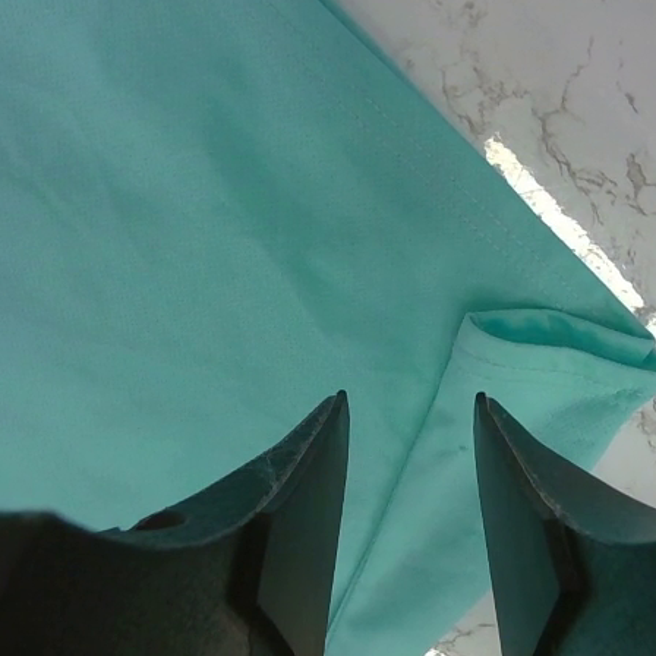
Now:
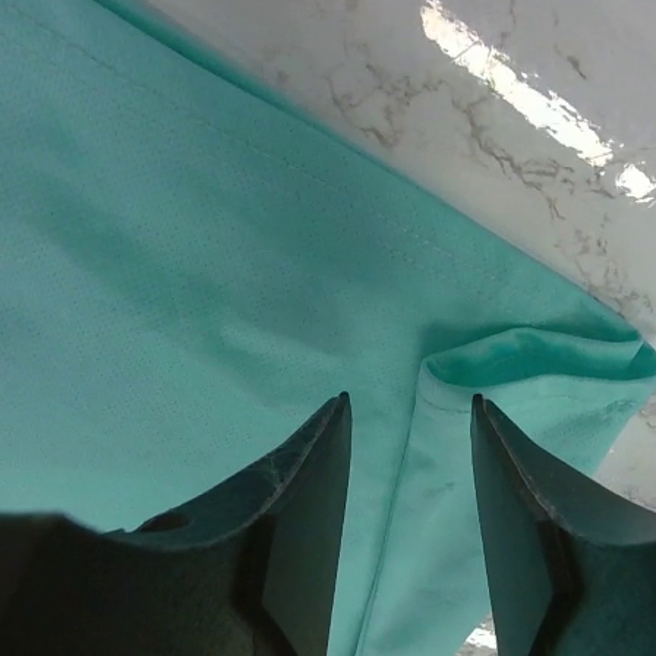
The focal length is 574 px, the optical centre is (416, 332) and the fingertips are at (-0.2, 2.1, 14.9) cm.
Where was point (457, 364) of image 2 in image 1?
[495, 324]
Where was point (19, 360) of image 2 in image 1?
[140, 242]
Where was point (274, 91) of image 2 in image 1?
[401, 72]
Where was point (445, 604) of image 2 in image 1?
[427, 585]
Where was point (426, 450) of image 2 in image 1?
[449, 407]
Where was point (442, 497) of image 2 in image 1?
[453, 460]
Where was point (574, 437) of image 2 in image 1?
[584, 419]
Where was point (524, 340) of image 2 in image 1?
[554, 321]
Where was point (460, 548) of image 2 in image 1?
[456, 525]
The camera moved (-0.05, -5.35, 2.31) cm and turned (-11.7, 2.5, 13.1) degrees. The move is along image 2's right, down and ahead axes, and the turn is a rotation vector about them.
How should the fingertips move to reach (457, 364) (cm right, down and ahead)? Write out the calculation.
Same point in image 1: (495, 324)
Lens distortion: small
With the camera's turn undone = (495, 324) rotated by (11.7, -2.5, -13.1) degrees = (454, 191)
Shift in y = 191 - 364 = -173 px
Pixels from centre = 191 - 332 = -141 px
Depth = (focal length × move down - pixels from centre × move ahead) / shift = (574 × (-5.35) - (-141) × 2.31) / (-173) = (-3070.9 - (-325.71)) / (-173) = -2745.19 / (-173) = 15.9 cm
Right of the camera = (x - centre x) × depth / focal length = (457 - 416) × 15.9 / 574 = 1.1 cm
Down from the camera = (y - centre y) × depth / focal length = (364 - 332) × 15.9 / 574 = 0.9 cm
From the fingertips = (right, down, depth) - fingertips = (1.1, 0.9, 15.9) - (-0.2, 2.1, 14.9) = (1.3, -1.2, 1.0) cm
Between the fingers? maybe
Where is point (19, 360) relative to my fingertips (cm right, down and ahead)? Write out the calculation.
Same point in image 1: (140, 242)
Lens distortion: small
With the camera's turn undone = (140, 242) rotated by (11.7, -2.5, -13.1) degrees = (68, 188)
Shift in y = 188 - 360 = -172 px
Pixels from centre = 188 - 332 = -144 px
Depth = (focal length × move down - pixels from centre × move ahead) / shift = (574 × (-5.35) - (-144) × 2.31) / (-172) = (-3070.9 - (-332.64)) / (-172) = -2738.26 / (-172) = 15.9 cm
Right of the camera = (x - centre x) × depth / focal length = (19 - 416) × 15.9 / 574 = -11.0 cm
Down from the camera = (y - centre y) × depth / focal length = (360 - 332) × 15.9 / 574 = 0.8 cm
From the fingertips = (right, down, depth) - fingertips = (-11.0, 0.8, 15.9) - (-0.2, 2.1, 14.9) = (-10.8, -1.3, 1.0) cm
Between the fingers? no
